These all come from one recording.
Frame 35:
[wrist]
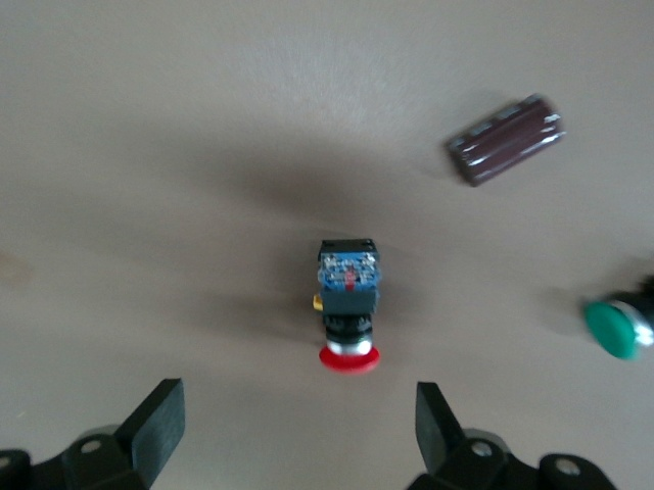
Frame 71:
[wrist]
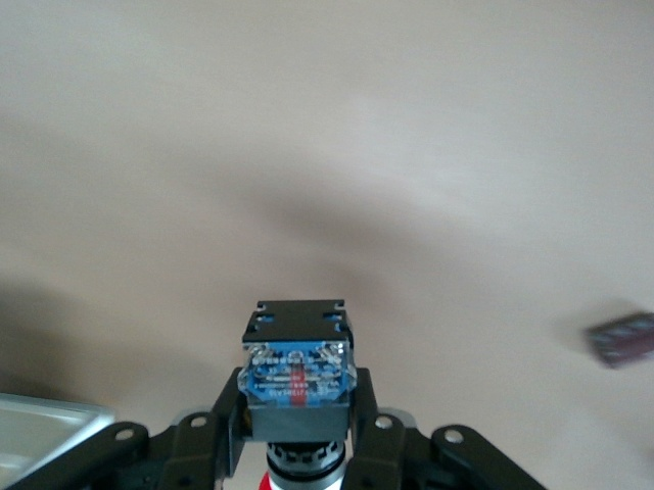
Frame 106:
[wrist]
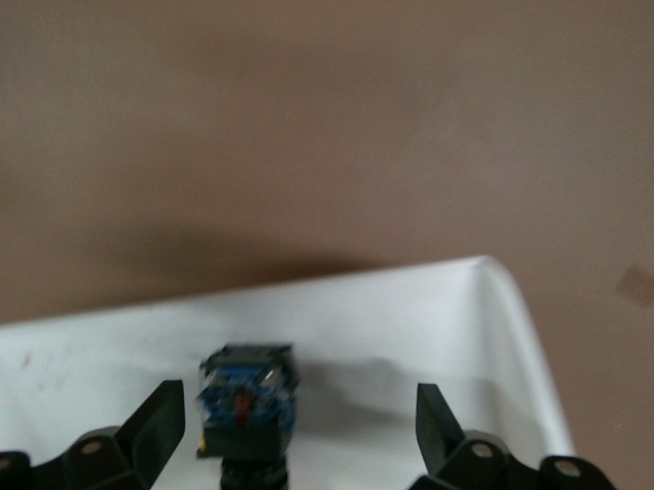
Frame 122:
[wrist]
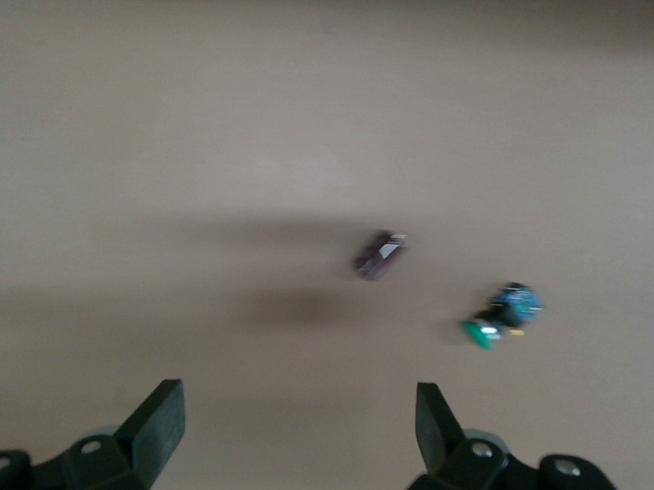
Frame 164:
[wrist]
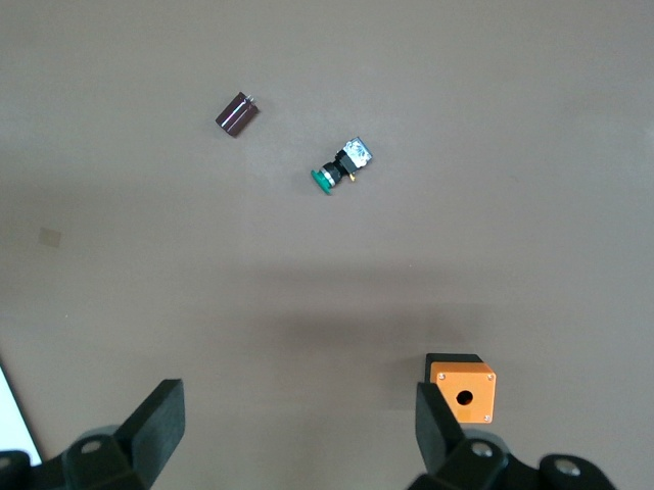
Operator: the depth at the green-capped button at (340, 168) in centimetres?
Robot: 52.1
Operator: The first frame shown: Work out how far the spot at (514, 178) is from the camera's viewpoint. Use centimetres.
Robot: 23.7
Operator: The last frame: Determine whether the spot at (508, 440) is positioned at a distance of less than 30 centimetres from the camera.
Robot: no
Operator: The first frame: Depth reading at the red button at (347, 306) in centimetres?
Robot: 23.1
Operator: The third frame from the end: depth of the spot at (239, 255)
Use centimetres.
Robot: 32.6
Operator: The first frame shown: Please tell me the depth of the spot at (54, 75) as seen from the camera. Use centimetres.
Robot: 22.1
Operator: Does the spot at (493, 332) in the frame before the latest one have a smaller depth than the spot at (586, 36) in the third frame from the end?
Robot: no
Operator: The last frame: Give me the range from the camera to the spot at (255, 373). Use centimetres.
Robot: 58.0
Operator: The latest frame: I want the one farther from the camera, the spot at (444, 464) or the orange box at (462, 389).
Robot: orange box at (462, 389)
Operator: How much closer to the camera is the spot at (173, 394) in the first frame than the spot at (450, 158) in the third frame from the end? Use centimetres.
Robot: 16.7
